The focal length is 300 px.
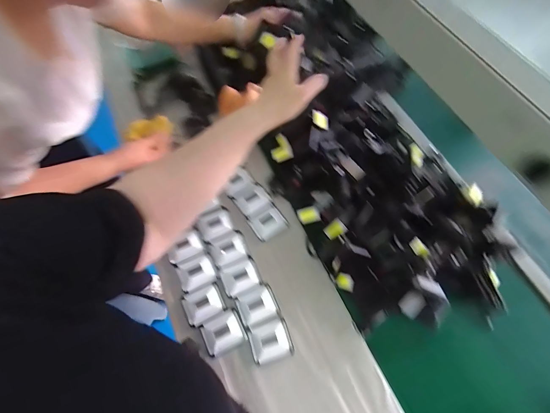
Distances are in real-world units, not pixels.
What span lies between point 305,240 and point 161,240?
0.379 metres

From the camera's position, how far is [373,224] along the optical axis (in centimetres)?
69.7

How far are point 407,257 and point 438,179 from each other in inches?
8.50

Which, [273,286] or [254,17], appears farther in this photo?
[254,17]

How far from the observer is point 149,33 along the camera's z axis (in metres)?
0.649

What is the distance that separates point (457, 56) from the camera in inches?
11.84

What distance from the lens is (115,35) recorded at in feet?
2.525

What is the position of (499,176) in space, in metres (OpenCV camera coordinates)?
(0.637, -0.085, 0.839)

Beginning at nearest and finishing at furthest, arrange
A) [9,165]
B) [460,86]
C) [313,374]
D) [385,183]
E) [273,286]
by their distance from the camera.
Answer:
1. [460,86]
2. [9,165]
3. [313,374]
4. [273,286]
5. [385,183]

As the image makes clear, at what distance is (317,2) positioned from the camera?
0.995 meters

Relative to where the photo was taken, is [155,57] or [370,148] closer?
[370,148]

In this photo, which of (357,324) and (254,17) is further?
(254,17)

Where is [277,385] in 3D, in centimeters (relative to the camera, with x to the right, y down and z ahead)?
(0.4, 33.7, 55.6)

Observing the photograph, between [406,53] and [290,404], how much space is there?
57.9 cm

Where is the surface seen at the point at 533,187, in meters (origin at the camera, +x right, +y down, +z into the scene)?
(0.166, -0.012, 0.190)

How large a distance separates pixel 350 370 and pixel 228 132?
48.8 cm

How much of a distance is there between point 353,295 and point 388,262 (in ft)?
0.335

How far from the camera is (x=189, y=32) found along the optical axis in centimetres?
70.2

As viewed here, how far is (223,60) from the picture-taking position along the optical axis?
86.8 cm

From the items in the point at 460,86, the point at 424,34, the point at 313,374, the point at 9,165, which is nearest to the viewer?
the point at 424,34

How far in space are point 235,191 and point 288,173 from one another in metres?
0.141

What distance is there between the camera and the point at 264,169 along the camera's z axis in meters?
0.806

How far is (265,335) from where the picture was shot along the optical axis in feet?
1.912
